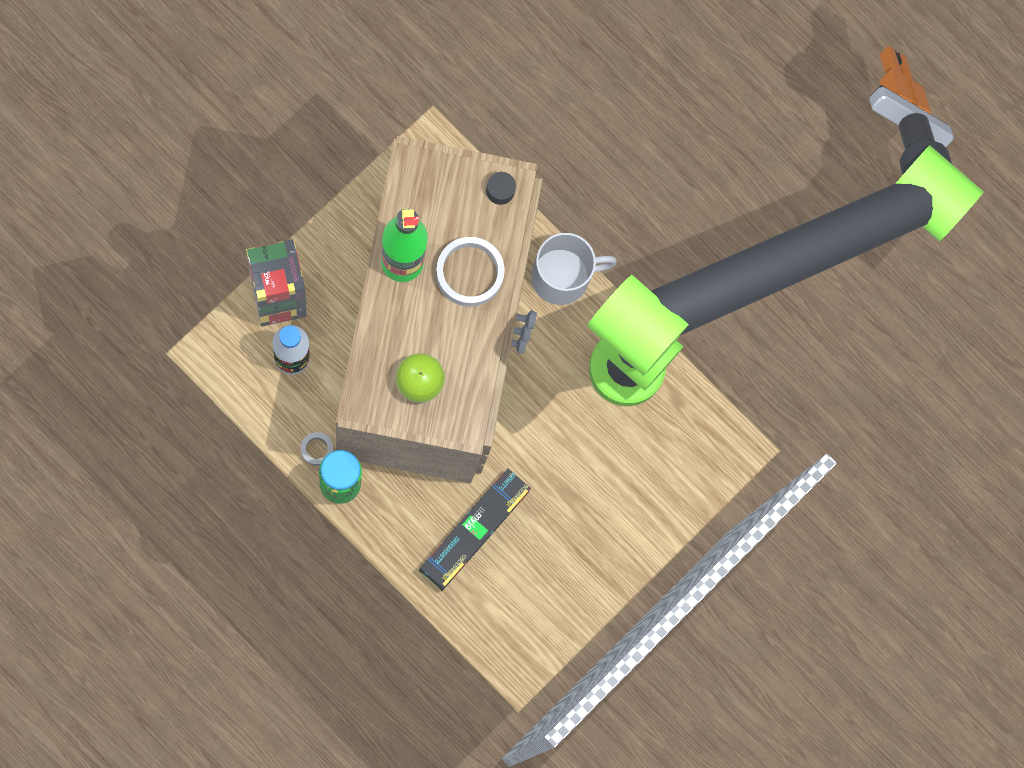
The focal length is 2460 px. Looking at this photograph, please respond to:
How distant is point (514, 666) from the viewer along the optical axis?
358.9cm

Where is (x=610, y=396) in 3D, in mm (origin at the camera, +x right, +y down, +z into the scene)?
(146, 19, 3639)

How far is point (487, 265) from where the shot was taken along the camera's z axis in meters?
3.413

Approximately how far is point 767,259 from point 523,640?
2.657 feet

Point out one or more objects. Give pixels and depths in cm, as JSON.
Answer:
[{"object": "cylinder", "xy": [500, 188], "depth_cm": 340.5}, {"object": "box", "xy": [277, 282], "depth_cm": 347.0}]

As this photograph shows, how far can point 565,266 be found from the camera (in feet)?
12.140

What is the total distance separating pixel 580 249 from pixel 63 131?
125.1 centimetres

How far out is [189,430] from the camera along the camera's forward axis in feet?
14.394

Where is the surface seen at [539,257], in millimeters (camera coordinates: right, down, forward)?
(41, -189, 3680)

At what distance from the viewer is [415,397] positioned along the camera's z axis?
3327mm

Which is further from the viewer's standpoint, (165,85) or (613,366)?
(165,85)

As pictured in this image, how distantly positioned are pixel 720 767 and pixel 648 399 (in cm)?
95.3

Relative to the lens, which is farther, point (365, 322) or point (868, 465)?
point (868, 465)

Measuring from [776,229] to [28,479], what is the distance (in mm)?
1430

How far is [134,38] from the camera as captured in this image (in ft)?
14.806

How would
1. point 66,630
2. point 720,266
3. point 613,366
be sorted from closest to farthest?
1. point 720,266
2. point 613,366
3. point 66,630

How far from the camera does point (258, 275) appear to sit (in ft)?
11.383

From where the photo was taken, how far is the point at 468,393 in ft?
11.084
